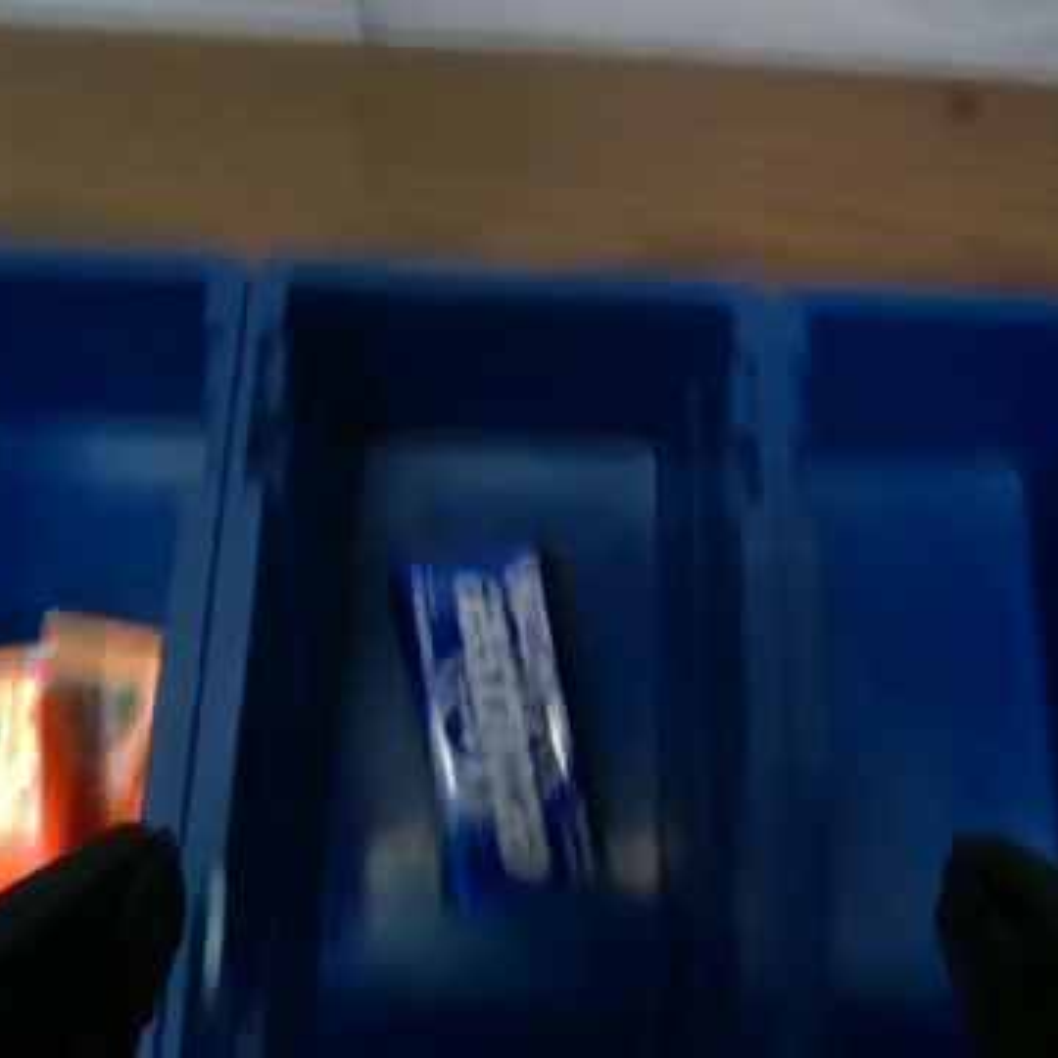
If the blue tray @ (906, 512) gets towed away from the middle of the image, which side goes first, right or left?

Right.

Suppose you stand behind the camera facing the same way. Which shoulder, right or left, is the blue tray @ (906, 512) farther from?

Left.

